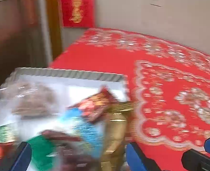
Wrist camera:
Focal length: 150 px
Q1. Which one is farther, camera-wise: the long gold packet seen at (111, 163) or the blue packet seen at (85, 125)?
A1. The blue packet

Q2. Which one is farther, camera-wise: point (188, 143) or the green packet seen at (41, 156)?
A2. Point (188, 143)

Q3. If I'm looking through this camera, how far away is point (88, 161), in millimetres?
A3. 139 mm

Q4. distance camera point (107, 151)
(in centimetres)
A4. 14.5 cm

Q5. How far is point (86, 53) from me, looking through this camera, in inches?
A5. 17.0 in

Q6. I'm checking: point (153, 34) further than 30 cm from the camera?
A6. Yes

